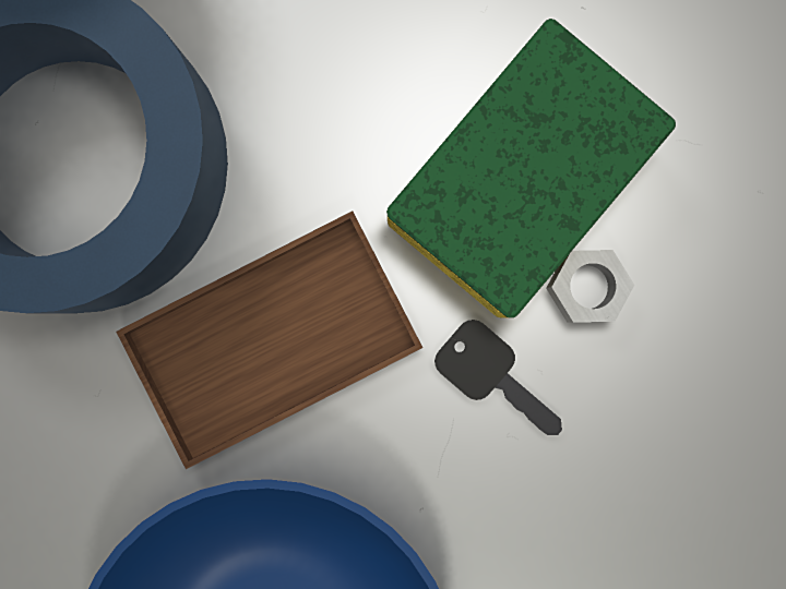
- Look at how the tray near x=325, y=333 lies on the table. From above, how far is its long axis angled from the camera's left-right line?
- 27 deg
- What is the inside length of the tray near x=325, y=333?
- 9.2 cm
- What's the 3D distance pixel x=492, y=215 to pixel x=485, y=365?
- 6.2 cm
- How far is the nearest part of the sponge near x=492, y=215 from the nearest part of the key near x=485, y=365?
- 0.5 cm
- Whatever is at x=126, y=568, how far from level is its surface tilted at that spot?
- 60 deg
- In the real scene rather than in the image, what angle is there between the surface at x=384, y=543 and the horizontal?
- 60 deg
